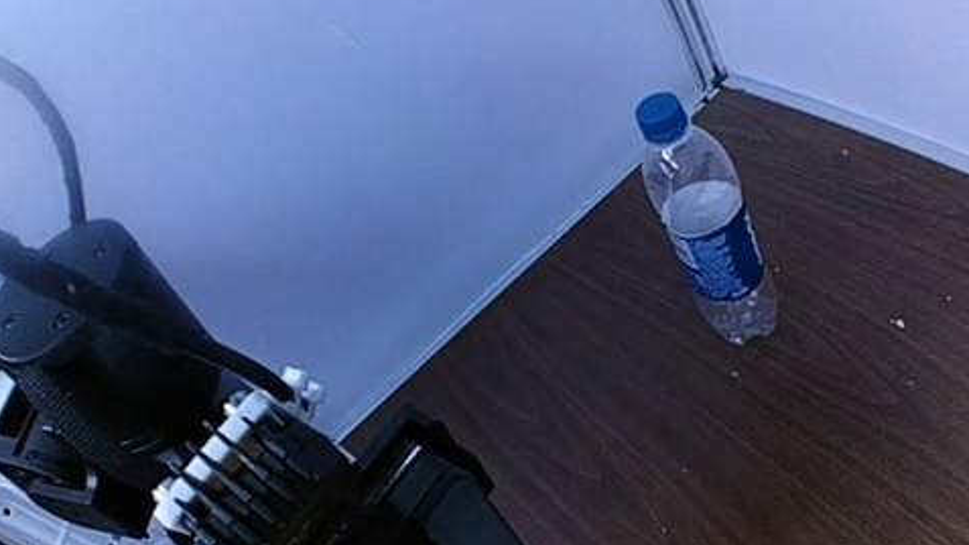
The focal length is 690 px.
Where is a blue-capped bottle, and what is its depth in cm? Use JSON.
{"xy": [691, 182], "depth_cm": 43.0}
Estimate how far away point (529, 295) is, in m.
0.713
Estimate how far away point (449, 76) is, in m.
0.663
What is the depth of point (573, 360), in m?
0.630
